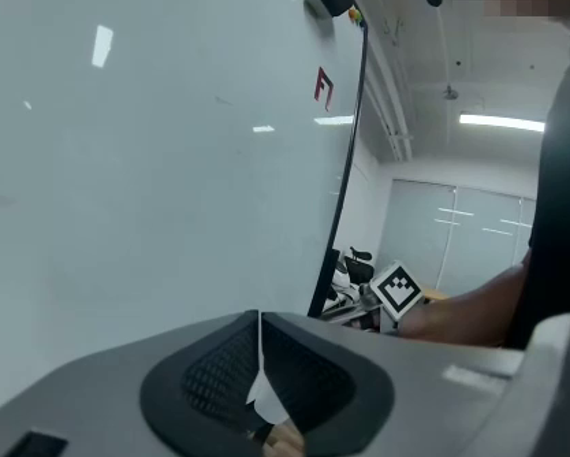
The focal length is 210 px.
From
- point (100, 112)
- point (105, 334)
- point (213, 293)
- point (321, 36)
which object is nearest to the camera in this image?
point (100, 112)

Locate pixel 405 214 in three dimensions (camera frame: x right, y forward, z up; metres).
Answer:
(2.099, 3.419, 0.222)

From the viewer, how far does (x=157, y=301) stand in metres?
0.156

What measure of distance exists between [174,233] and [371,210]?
12.638 feet

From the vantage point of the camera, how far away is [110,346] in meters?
0.125

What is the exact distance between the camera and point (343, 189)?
405 mm

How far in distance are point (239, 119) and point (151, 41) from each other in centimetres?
10.4

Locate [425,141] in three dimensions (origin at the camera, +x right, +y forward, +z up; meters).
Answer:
(2.574, 3.239, 1.489)

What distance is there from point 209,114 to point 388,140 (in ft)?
11.155

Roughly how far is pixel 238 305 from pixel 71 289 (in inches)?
6.94

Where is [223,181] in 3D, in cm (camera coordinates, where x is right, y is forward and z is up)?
(-5.7, 18.3, 4.4)

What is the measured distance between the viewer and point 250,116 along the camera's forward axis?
0.189 metres

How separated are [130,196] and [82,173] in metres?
0.037

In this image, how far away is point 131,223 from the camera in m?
0.126

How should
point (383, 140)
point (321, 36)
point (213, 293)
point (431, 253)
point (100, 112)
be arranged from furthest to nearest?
point (383, 140) → point (431, 253) → point (321, 36) → point (213, 293) → point (100, 112)

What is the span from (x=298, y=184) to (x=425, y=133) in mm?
4242

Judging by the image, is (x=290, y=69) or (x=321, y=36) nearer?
(x=290, y=69)

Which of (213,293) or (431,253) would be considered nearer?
(213,293)

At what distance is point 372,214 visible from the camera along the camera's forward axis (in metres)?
3.662

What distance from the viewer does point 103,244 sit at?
112 mm

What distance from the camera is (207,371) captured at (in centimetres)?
6.2

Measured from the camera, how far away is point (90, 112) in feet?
0.275

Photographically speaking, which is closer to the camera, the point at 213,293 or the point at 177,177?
the point at 177,177
